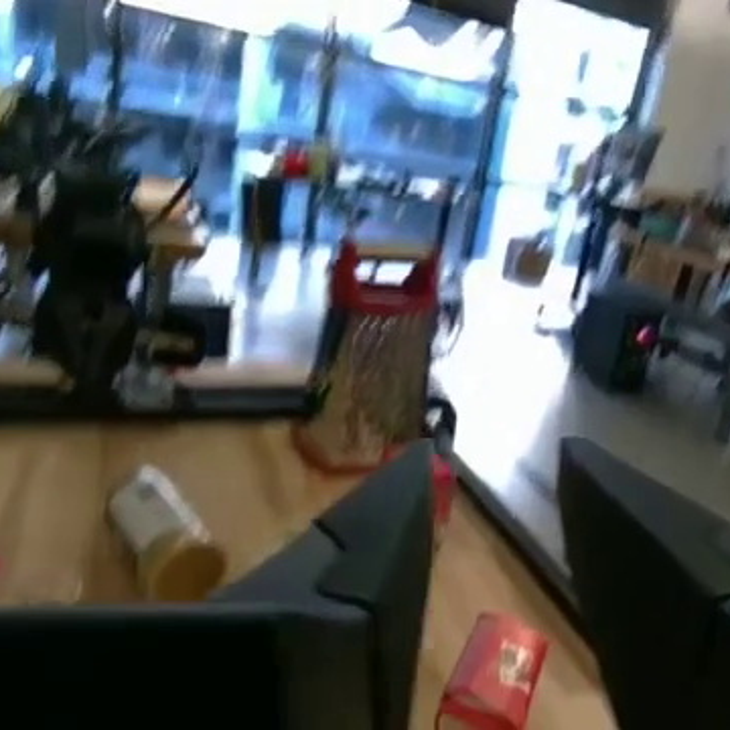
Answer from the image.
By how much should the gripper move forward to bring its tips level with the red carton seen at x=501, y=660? 5.9 in.
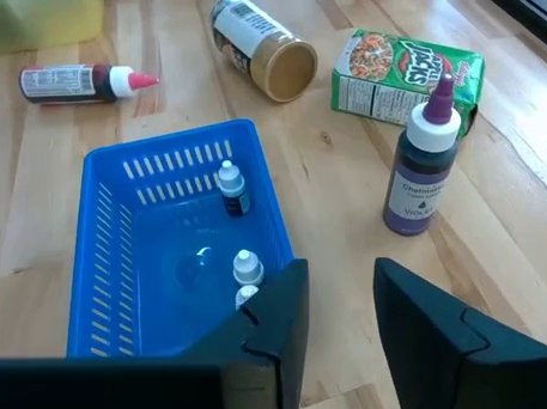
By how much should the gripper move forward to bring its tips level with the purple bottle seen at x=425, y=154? 4.7 in.
